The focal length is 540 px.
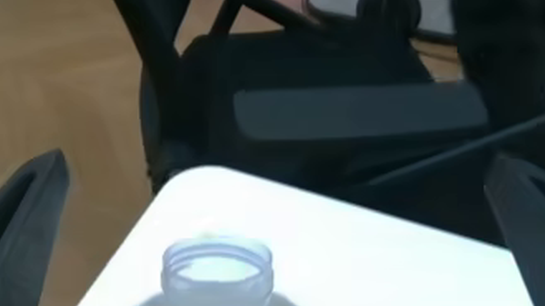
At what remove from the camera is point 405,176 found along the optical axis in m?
0.433

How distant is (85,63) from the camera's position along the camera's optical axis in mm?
1659

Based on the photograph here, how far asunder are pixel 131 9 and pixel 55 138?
3.535ft

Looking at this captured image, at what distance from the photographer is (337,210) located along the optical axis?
30.2 cm

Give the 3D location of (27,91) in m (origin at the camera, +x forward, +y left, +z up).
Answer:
(1.542, 0.723, 0.180)

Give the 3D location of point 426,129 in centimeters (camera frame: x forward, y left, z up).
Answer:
(43.5, -12.1, 1.8)

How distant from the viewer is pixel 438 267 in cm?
27.6

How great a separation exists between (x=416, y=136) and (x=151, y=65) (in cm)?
23.2

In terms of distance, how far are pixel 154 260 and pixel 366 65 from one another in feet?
2.219

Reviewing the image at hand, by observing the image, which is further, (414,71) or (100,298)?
(414,71)

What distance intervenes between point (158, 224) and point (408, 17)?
62.18 inches

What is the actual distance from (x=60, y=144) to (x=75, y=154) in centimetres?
6.1

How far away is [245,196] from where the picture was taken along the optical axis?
30.8 cm

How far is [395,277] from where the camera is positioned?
0.270m

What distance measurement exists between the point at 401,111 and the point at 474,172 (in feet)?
0.248

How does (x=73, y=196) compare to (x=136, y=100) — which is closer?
(x=73, y=196)

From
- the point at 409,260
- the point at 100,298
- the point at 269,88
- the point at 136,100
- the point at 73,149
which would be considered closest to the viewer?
the point at 100,298

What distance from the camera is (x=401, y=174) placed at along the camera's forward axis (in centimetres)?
43.4

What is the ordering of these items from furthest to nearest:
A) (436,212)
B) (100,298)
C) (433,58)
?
(433,58)
(436,212)
(100,298)

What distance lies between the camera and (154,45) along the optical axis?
0.456 m

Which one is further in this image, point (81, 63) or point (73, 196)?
point (81, 63)

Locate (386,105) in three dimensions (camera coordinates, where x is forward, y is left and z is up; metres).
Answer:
(0.455, -0.094, 0.039)

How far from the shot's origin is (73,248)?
44.84 inches
